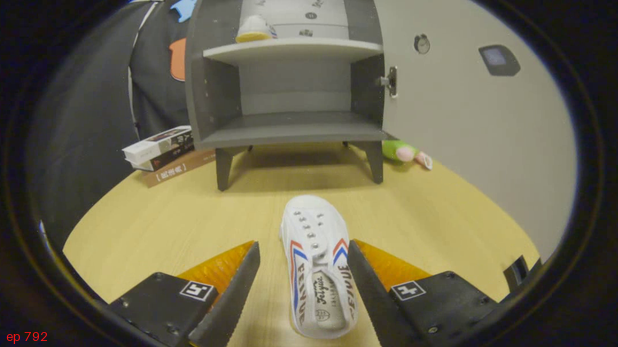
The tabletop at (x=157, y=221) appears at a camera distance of 0.249 meters.
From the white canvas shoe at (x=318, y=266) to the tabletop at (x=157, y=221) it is 0.307 meters.
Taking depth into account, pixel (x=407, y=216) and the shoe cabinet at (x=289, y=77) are 0.481 meters apart.
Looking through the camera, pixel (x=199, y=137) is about 0.258 meters away.
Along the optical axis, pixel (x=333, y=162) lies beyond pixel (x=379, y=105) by 0.140 meters.
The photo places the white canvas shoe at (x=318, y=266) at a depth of 0.164 meters.
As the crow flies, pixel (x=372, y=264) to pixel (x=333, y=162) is 0.384 meters.
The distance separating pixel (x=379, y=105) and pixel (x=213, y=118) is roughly 0.329 meters.
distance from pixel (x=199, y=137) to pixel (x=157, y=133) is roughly 0.728 meters
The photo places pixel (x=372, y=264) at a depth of 0.104 meters.
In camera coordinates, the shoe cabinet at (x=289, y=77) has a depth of 0.448 meters.
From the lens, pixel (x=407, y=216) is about 0.280 meters away.
